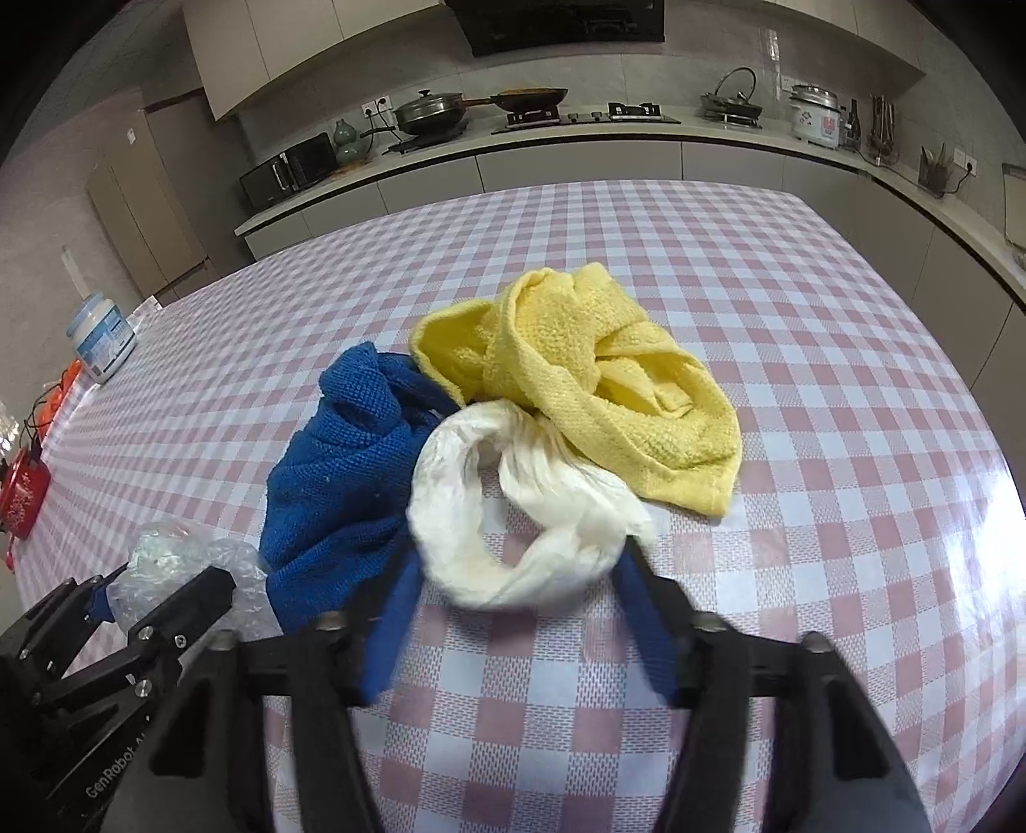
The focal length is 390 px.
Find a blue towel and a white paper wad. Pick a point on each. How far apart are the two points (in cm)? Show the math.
Blue towel: pixel (347, 462), depth ≈ 11.9 cm
White paper wad: pixel (449, 513), depth ≈ 11.2 cm
Difference in the image plane ≈ 3.8 cm
Depth difference = 11.9 − 11.2 = 0.7 cm
Straight-line distance = √(difference in the image plane² + depth difference²) = √(3.8² + 0.7²) = 3.9 cm
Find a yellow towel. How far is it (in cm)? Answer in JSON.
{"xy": [578, 359], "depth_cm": 13.0}
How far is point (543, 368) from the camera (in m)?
0.122
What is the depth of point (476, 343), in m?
0.147
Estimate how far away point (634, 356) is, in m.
0.147
